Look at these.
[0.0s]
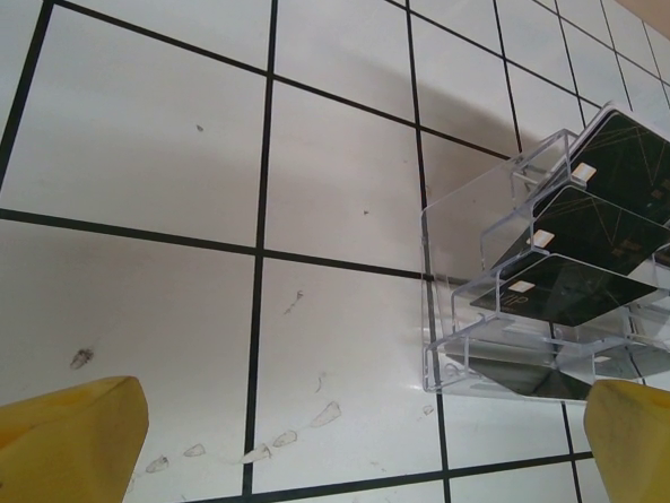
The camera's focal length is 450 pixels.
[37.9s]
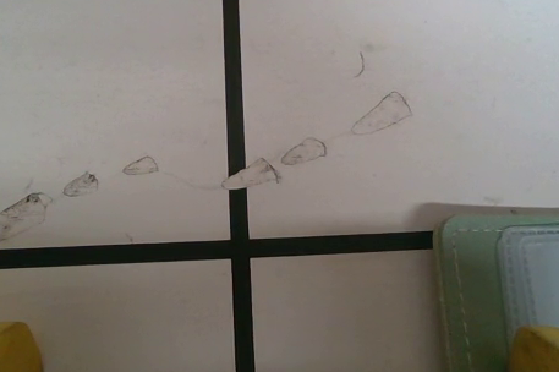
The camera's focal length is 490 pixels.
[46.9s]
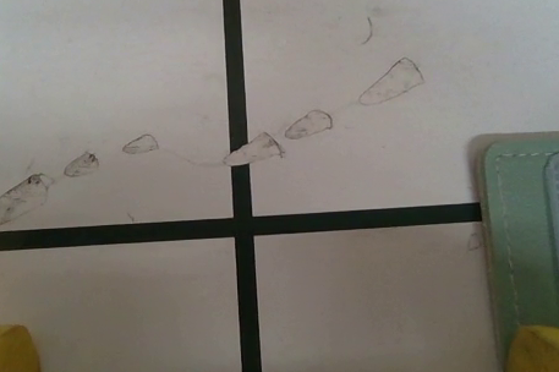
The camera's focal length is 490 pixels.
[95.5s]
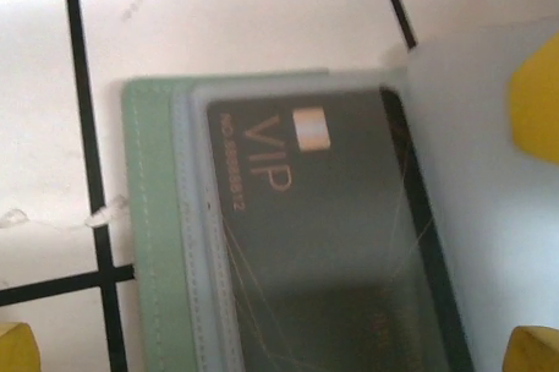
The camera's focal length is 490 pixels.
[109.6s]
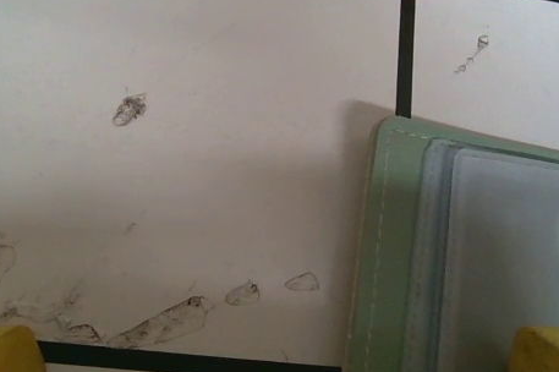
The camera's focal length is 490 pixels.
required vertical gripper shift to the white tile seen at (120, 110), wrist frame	3.8 centimeters up.
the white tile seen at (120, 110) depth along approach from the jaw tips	3.1 centimeters.
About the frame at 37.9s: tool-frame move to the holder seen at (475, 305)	4.4 centimeters right, then 0.0 centimeters up, then 1.2 centimeters forward.
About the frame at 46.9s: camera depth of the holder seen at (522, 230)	9.9 centimeters.
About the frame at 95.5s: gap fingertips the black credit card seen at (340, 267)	3.0 centimeters.
